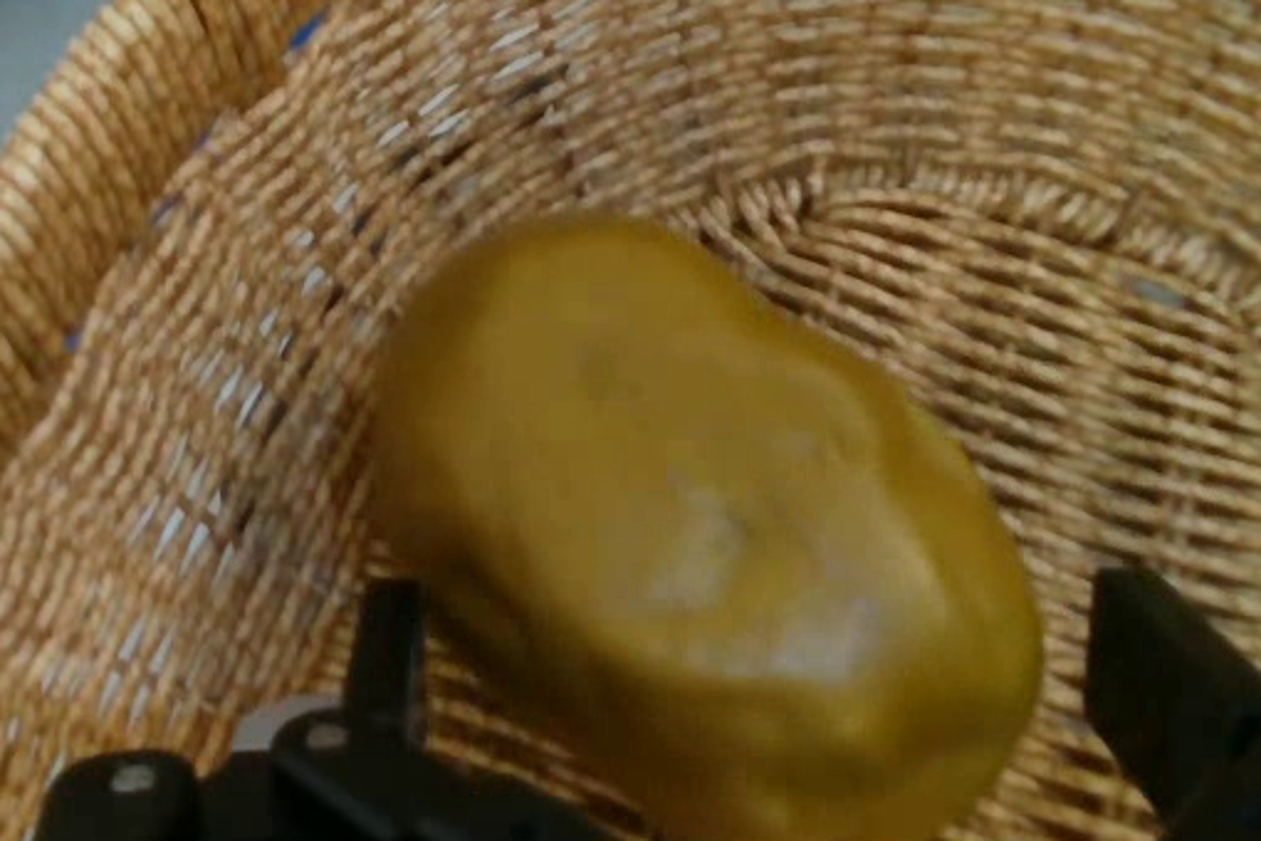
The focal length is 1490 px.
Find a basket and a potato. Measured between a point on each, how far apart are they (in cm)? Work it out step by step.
Basket: at (127, 387), depth ≈ 19.5 cm
Potato: at (708, 520), depth ≈ 17.2 cm
Gap in the image plane ≈ 7.4 cm
Depth gap = 19.5 − 17.2 = 2.3 cm
Straight-line distance = √(gap in the image plane² + depth gap²) = √(7.4² + 2.3²) = 7.7 cm
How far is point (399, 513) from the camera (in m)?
0.19
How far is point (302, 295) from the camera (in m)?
0.22
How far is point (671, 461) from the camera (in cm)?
17.5
